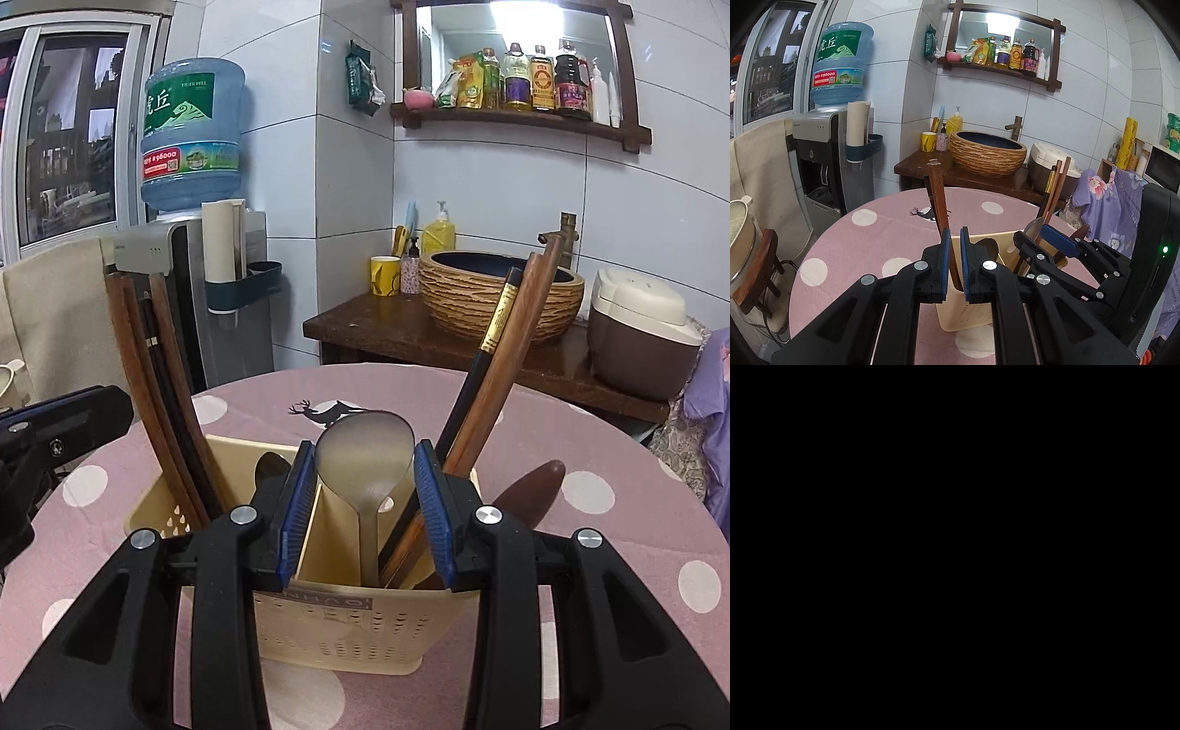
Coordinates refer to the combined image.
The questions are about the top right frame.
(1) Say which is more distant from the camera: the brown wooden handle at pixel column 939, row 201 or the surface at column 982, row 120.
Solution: the surface at column 982, row 120
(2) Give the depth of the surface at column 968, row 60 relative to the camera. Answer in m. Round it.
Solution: Its depth is about 0.78 meters.
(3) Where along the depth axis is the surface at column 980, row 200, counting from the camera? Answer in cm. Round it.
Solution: Around 56 centimeters.
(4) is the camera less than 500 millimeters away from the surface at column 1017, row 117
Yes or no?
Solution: No
